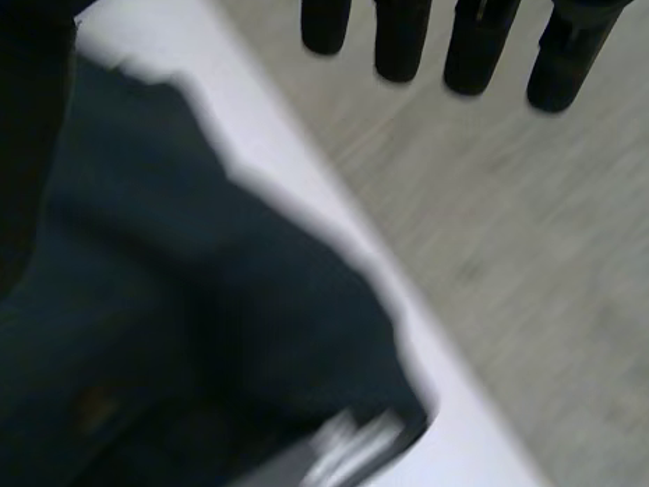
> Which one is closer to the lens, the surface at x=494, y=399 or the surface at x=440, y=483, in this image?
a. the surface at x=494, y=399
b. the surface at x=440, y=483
b
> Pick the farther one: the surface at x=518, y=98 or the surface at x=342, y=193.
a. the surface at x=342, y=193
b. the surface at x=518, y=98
a
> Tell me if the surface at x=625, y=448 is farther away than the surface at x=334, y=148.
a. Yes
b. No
b
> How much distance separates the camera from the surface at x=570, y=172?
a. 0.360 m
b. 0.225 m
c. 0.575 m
c
